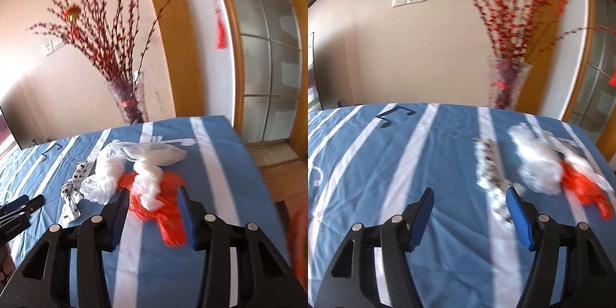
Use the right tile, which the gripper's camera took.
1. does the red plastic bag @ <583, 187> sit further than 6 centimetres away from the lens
yes
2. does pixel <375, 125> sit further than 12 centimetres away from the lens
yes
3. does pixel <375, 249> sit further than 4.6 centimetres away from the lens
yes
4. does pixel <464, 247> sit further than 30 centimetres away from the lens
no
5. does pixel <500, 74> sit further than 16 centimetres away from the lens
yes
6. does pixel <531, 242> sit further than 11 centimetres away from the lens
no
